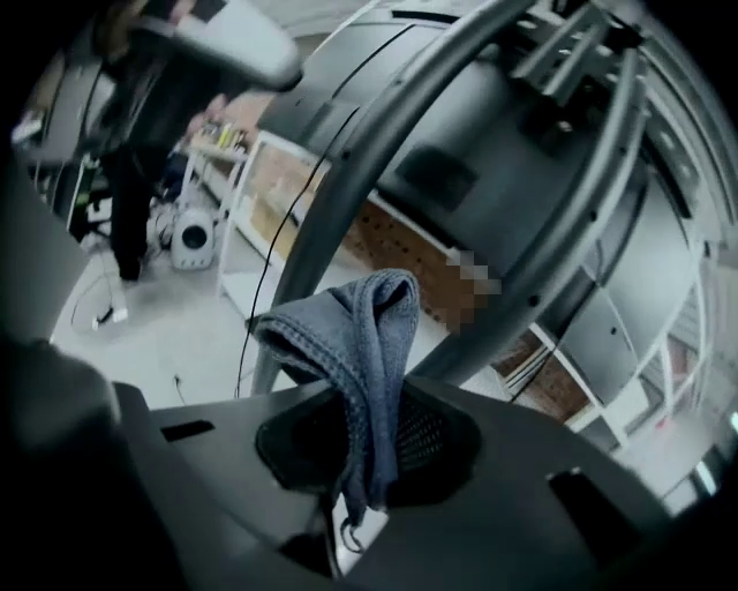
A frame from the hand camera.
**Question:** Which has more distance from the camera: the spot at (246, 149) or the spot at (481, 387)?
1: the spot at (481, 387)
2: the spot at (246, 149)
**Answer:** 2

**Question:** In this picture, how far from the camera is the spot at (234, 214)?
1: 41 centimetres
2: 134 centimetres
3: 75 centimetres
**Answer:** 3

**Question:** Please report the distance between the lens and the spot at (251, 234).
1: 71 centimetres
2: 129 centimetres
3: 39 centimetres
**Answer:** 1

